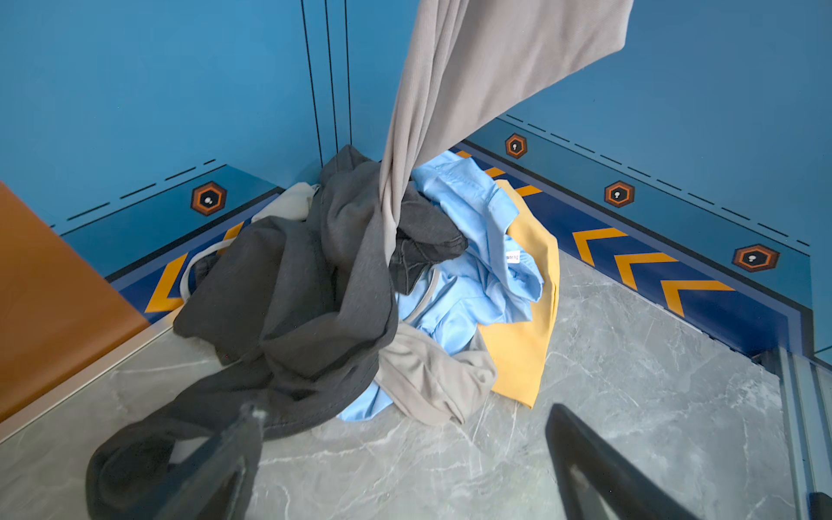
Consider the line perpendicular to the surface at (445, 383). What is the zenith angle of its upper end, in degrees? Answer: Roughly 20 degrees
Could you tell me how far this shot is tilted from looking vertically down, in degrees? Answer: Roughly 41 degrees
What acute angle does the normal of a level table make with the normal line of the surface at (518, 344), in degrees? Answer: Roughly 8 degrees
